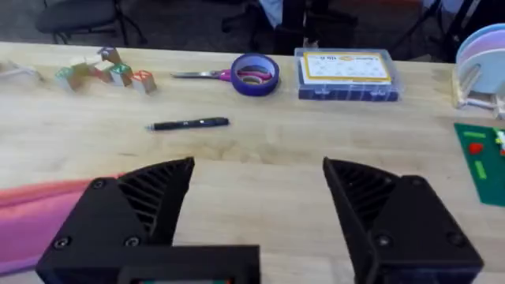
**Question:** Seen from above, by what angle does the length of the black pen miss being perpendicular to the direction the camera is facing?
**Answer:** 6 degrees

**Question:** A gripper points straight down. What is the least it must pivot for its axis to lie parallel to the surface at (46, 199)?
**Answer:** 67 degrees

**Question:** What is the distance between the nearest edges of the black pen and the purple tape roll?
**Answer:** 7.4 cm

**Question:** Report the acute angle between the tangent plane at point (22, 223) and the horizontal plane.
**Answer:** 63 degrees

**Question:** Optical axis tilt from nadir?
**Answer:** 41 degrees

